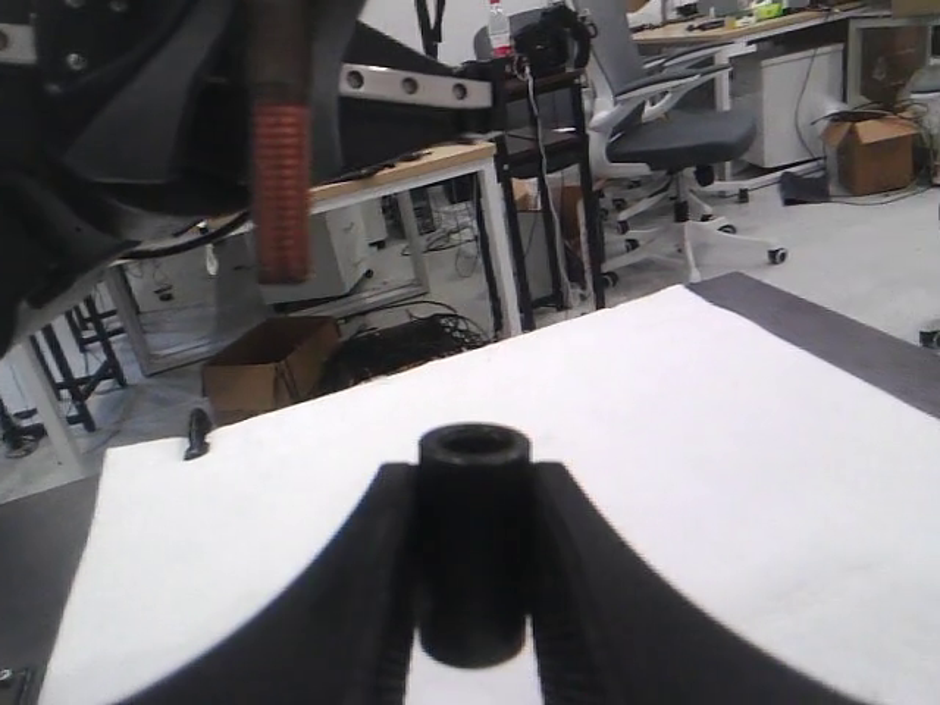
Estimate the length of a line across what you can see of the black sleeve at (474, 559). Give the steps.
Physical span ~ 3.6 cm
Opposite edges: (474, 423), (474, 669)
Span in pixels = 669 - 423 = 246 px
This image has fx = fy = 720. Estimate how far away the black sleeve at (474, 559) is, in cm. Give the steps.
Distance from the camera = focal length * physical span / span in pixels = 720 * 3.6 / 246 = 10.5 cm
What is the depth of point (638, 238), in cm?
285.1
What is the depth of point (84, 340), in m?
2.901
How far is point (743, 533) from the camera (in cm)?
43.1
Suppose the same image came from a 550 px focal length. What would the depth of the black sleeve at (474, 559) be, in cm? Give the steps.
Distance from the camera = focal length * physical span / span in pixels = 550 * 3.6 / 246 = 8.0 cm
